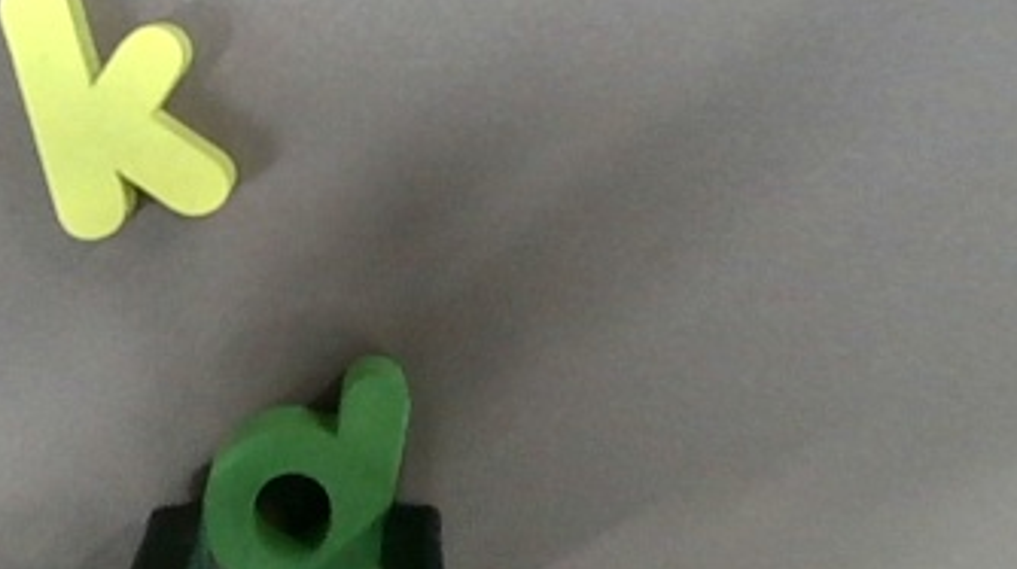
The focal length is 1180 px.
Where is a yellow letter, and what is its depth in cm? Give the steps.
Location: (105, 108)
Edge pixels: (30, 121), (184, 75)
Apparent size = sqrt((184 - 30)**2 + (121 - 75)**2) = 161 px
Real size ~ 2.0 cm
Depth = focal length * real size / apparent size = 1180 * 2.0 / 161 = 14.7 cm
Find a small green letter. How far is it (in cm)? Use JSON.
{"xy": [299, 497], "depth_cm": 15.6}
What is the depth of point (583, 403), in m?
0.157
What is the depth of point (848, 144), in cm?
15.2
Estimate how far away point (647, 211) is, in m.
0.153
